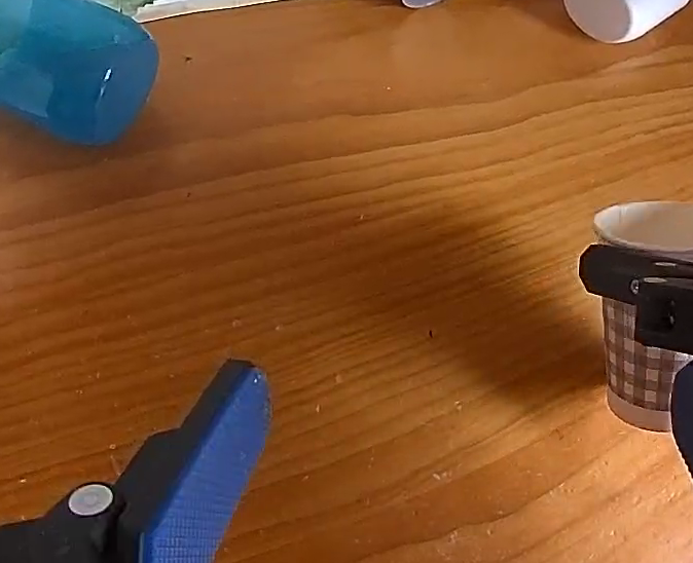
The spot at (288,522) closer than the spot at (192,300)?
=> yes
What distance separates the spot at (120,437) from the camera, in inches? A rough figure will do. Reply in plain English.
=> About 9 in.
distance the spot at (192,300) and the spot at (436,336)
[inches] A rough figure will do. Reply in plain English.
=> Somewhere around 4 in.
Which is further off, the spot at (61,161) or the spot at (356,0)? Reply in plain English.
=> The spot at (356,0) is the farther one.
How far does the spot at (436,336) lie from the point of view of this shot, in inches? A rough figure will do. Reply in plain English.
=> I'd say 11 in.
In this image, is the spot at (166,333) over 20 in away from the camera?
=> no
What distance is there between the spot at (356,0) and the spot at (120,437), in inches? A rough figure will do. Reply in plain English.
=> ~11 in
